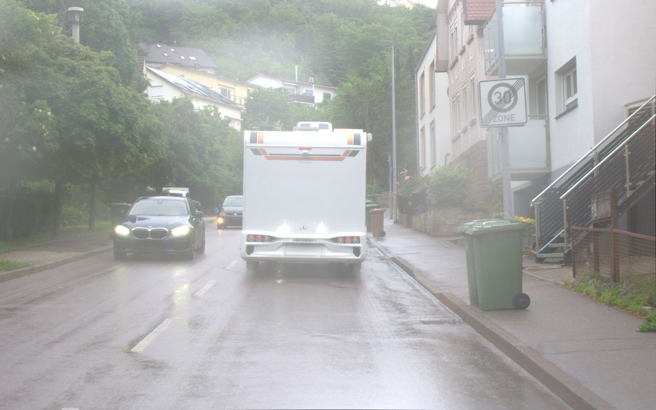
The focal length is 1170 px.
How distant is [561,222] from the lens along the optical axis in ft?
71.1

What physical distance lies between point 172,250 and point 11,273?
288 inches

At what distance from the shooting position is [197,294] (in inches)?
680

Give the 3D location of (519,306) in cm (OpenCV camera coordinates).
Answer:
(231, 125, 1392)

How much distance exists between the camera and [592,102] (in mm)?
24583

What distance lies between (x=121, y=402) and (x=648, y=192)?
17.2m

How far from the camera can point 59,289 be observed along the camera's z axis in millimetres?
18366

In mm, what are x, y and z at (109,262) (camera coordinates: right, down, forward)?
(-4677, 1330, 25338)

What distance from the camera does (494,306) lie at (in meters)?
13.9

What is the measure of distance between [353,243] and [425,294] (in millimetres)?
2841

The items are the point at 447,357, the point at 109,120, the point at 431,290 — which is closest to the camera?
the point at 447,357

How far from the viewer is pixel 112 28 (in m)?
59.0

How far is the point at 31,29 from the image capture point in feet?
95.9

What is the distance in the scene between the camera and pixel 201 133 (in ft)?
184

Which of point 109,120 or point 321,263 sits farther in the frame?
point 109,120

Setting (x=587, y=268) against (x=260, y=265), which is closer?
(x=587, y=268)

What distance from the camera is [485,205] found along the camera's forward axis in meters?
36.9

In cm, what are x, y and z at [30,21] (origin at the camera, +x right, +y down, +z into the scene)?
(-727, -438, 2879)

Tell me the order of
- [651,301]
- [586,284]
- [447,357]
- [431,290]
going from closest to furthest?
1. [447,357]
2. [651,301]
3. [586,284]
4. [431,290]

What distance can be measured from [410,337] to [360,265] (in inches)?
319

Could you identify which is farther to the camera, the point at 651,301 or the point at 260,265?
the point at 260,265

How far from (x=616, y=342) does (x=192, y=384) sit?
422 centimetres

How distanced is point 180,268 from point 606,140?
29.2 ft
